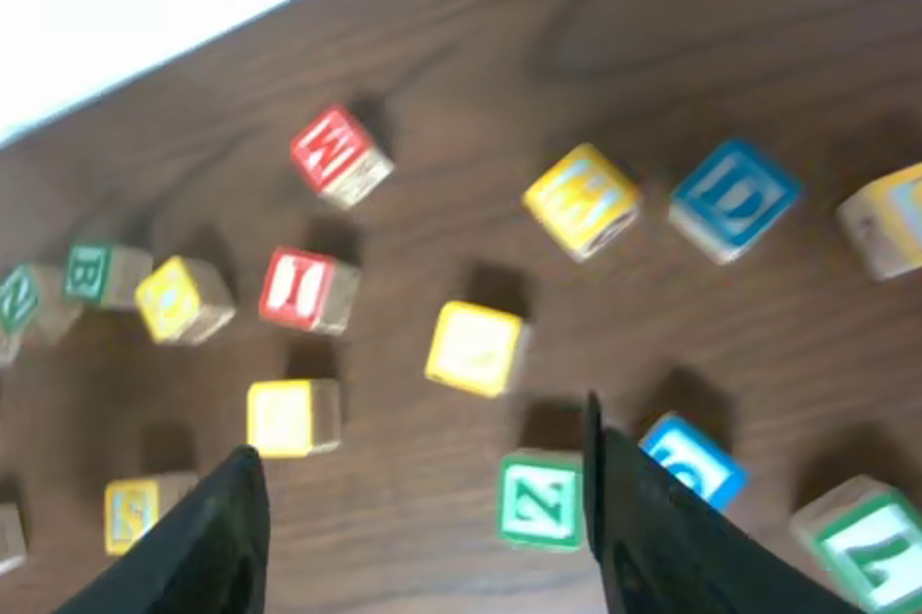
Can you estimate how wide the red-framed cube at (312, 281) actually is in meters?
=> roughly 0.039 m
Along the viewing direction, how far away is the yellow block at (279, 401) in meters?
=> roughly 0.273 m
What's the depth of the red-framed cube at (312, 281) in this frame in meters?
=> roughly 0.277 m
